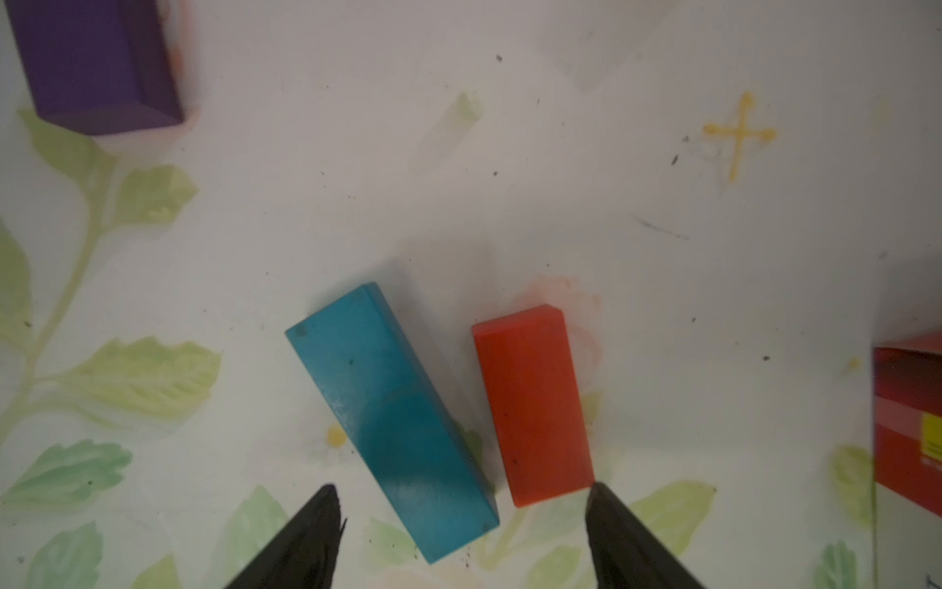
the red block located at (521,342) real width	2.9 cm.
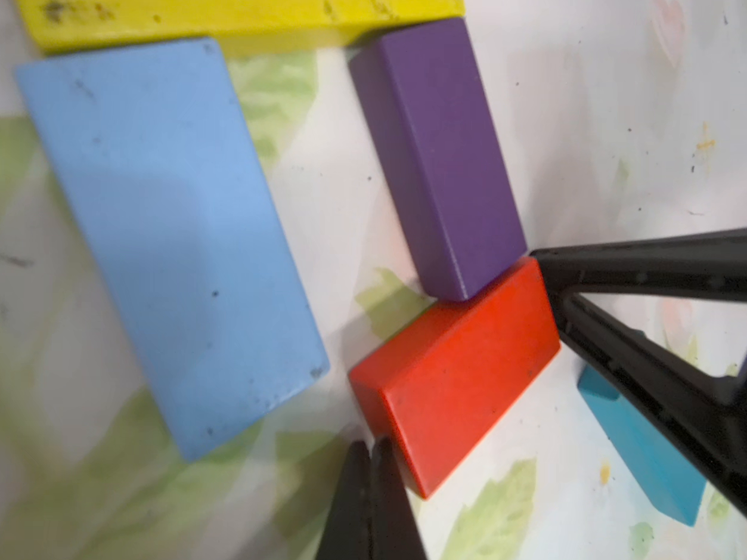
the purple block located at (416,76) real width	3.1 cm.
